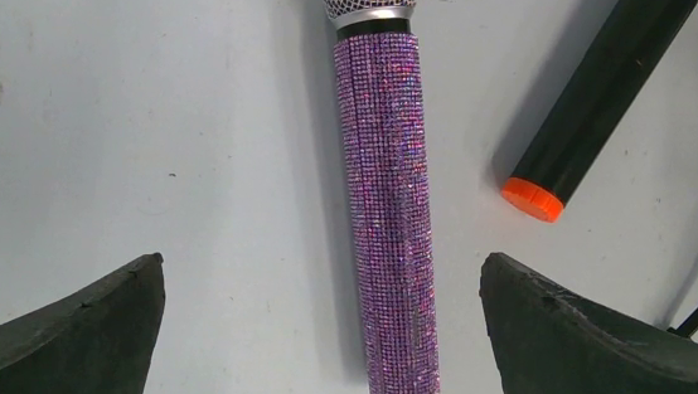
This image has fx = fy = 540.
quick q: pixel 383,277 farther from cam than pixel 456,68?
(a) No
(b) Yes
(a) No
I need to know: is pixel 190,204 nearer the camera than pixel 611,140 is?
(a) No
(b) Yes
(b) Yes
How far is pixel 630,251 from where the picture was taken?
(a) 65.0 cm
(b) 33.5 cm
(b) 33.5 cm
